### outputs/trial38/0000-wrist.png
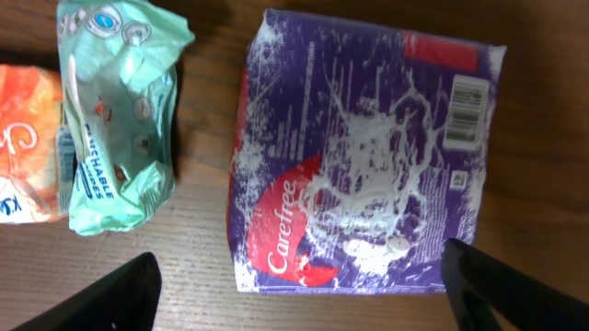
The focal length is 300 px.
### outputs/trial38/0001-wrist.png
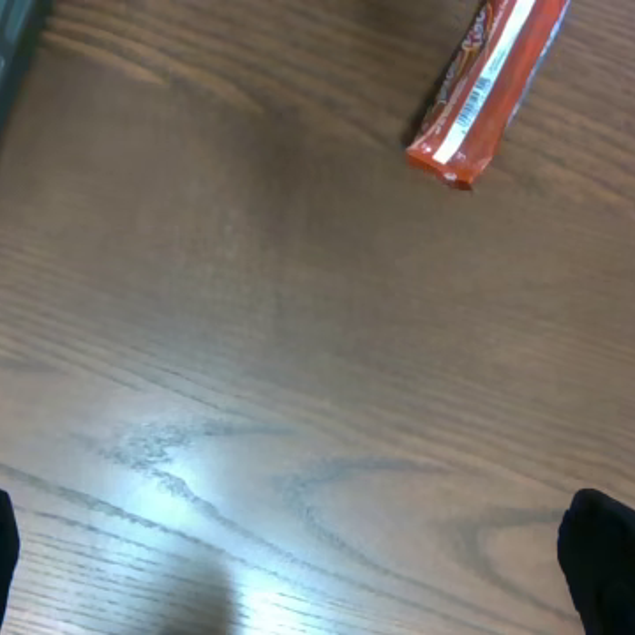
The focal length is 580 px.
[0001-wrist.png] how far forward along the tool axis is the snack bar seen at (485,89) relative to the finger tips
approx. 28.1cm
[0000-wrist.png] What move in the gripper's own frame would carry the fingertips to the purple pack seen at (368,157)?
3.2cm to the right / 2.2cm up / 4.3cm forward
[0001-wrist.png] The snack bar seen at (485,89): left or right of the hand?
right
